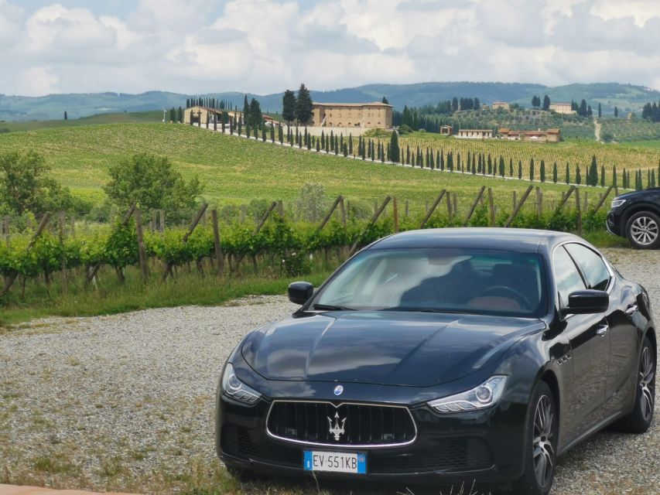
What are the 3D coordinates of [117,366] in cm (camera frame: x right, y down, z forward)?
(-226, 127, 1101)

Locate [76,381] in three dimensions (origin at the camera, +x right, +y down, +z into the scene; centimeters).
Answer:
(-245, 130, 1003)

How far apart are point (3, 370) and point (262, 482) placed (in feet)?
19.2

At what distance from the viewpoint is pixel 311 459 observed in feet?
17.4

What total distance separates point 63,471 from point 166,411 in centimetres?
202

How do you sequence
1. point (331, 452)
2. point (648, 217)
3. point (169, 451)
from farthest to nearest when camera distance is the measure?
point (648, 217), point (169, 451), point (331, 452)

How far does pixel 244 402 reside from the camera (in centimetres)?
554

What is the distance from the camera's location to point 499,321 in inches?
245

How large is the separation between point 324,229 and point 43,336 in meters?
10.9

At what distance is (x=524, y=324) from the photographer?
6.15 metres

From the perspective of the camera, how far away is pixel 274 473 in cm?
547

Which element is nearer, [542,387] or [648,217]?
[542,387]

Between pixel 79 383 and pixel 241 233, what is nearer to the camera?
pixel 79 383

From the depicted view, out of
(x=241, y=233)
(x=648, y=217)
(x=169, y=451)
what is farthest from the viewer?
(x=648, y=217)

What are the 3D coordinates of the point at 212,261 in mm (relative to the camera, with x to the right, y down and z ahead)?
(-2516, 290, 22188)

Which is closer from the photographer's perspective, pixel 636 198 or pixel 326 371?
pixel 326 371

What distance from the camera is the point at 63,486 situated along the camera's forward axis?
6160 millimetres

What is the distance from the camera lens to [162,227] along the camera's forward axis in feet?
84.1

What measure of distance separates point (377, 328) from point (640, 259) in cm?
2056

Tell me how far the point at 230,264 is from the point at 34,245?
4.44 m

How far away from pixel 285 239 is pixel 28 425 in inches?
599

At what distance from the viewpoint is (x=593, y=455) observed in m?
7.03

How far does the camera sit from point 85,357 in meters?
11.8
